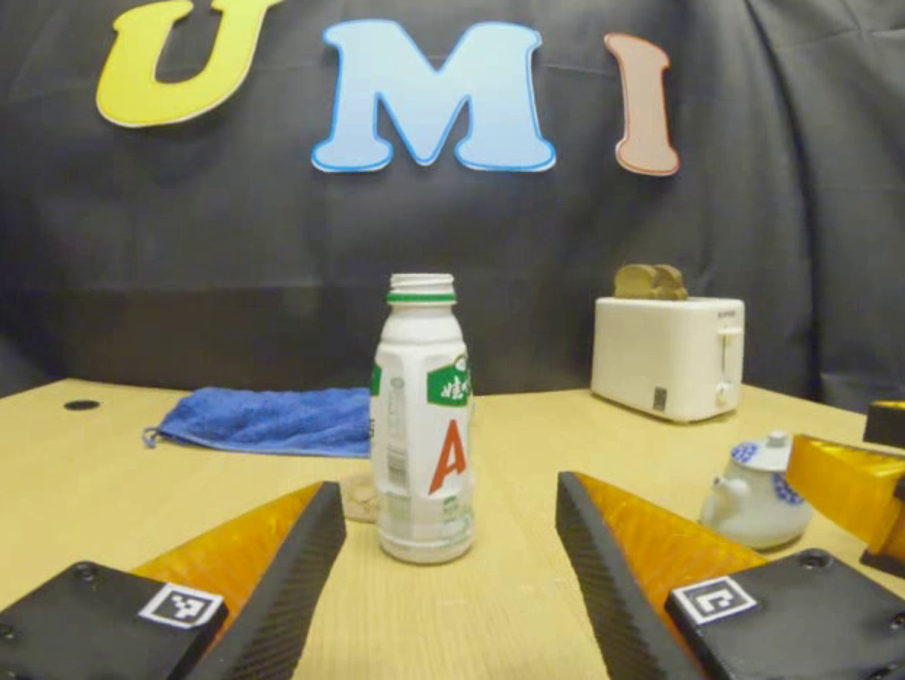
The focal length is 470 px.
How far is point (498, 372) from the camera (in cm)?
68.3
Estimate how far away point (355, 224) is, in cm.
63.5
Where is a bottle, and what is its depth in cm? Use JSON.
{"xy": [422, 476], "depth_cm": 25.6}
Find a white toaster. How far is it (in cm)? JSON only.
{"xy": [668, 342], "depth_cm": 54.6}
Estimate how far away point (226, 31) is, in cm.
59.2
